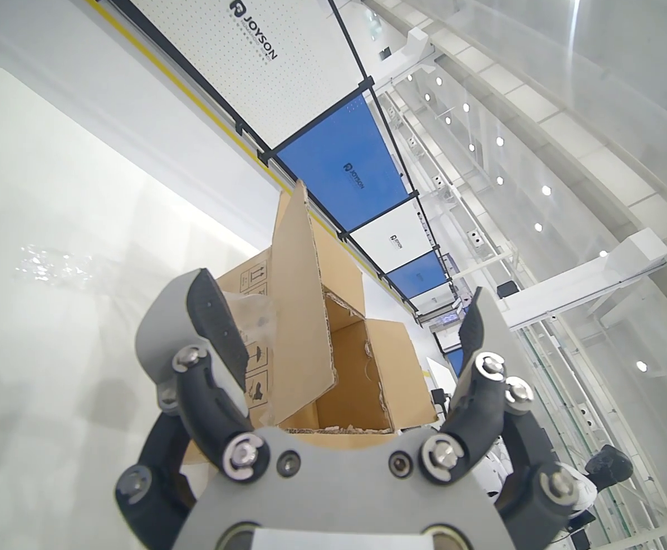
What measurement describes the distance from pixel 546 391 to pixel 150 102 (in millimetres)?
9859

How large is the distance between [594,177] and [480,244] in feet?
10.403

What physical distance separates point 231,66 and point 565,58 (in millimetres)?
8527

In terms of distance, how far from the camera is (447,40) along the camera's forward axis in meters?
8.311

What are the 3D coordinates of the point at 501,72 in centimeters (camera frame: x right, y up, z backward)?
(505.2, 612.9, -741.1)

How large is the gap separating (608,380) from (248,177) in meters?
9.934

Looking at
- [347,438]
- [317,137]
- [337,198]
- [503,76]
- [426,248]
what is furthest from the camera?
[503,76]

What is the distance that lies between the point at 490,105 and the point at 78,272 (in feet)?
35.252

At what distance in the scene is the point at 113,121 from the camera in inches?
47.87

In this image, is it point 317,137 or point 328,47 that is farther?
point 317,137

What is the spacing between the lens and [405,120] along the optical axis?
8.778 metres

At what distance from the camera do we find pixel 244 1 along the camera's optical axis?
5.244 ft

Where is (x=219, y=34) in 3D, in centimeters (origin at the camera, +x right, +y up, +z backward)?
(-76.7, 160.8, -171.4)

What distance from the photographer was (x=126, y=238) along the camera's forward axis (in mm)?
372

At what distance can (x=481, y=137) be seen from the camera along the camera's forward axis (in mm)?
8393

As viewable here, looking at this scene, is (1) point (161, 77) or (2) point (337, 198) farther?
(2) point (337, 198)

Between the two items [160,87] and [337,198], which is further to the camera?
[337,198]

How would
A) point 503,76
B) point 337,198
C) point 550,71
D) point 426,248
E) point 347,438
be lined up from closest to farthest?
point 347,438 < point 337,198 < point 426,248 < point 550,71 < point 503,76

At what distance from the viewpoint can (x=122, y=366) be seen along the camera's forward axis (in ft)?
0.989

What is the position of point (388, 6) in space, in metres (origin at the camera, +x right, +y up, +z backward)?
(1.853, 9.334, -8.615)

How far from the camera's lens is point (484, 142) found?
8.280 metres

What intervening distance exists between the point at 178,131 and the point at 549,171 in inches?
360.37

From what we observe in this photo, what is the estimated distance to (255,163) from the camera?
2.361 metres
